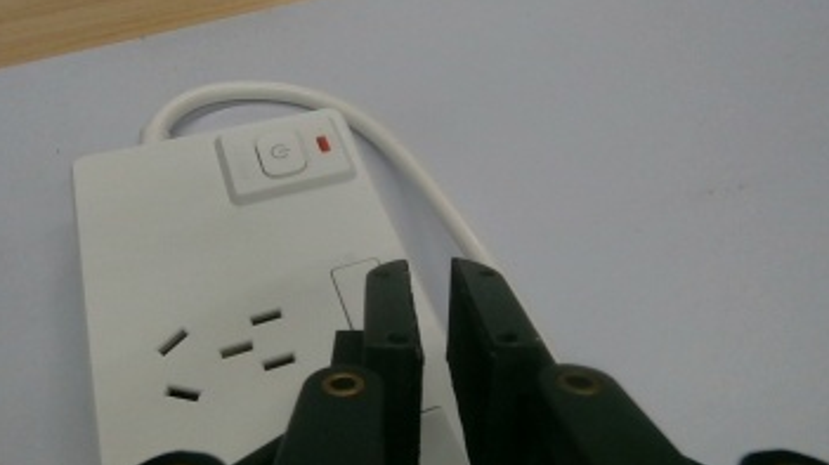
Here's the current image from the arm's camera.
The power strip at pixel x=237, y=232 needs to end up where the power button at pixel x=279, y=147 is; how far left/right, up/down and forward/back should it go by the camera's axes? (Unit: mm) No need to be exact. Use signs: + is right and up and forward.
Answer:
(9, 27, 14)
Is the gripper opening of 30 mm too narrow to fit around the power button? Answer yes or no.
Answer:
No
